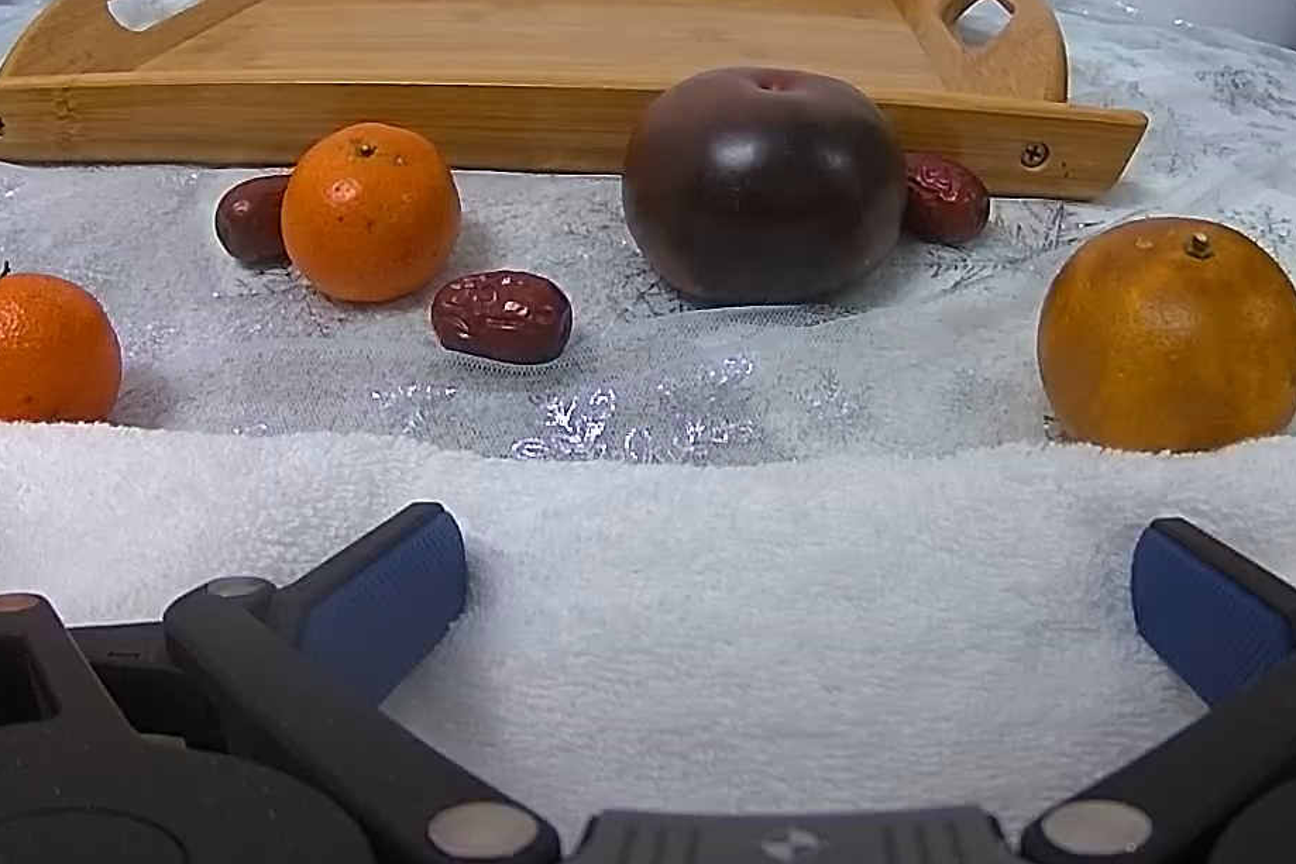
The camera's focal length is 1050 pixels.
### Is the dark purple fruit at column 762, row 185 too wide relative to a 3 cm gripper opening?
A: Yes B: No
A

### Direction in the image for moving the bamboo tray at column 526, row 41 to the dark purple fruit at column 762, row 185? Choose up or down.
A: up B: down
B

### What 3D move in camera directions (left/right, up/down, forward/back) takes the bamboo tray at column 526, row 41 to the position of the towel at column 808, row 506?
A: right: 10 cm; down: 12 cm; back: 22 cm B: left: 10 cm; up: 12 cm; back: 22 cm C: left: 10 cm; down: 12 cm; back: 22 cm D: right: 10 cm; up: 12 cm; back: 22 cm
A

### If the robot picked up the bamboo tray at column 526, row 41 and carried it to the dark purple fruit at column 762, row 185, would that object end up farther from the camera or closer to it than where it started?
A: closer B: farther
A

